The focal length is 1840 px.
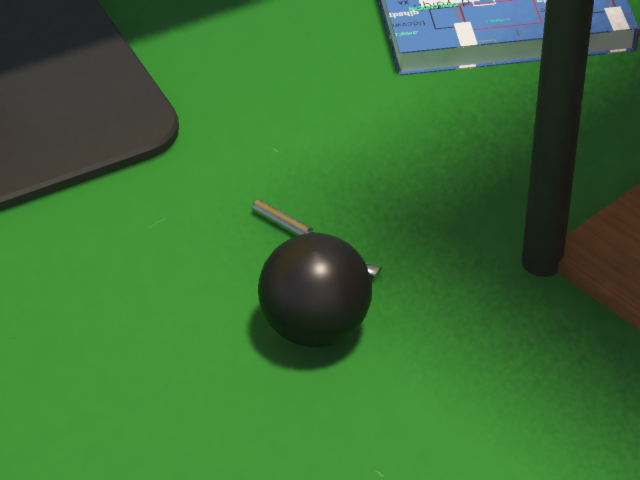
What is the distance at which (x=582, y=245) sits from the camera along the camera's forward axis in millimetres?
962

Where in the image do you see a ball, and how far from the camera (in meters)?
(315, 289), 0.885 meters

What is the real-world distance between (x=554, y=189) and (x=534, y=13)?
204mm

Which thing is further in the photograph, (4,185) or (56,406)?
(4,185)

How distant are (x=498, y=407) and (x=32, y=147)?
0.30 m

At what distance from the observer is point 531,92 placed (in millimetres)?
1061

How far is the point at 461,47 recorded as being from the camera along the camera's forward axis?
1.07 m

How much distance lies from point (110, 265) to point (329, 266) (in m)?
0.14

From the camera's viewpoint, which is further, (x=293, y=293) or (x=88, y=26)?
(x=88, y=26)

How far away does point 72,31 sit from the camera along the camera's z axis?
1.09 meters

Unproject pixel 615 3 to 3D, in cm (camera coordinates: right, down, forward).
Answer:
(17.5, -14.0, 109.1)

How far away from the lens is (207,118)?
1048mm

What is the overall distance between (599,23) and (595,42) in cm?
1.1

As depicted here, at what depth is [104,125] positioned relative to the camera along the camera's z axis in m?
1.03

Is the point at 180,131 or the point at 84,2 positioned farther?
the point at 84,2

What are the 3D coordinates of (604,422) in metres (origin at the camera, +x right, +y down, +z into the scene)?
(0.137, 0.088, 0.888)

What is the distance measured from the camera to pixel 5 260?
38.18 inches

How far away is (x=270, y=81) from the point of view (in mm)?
1071
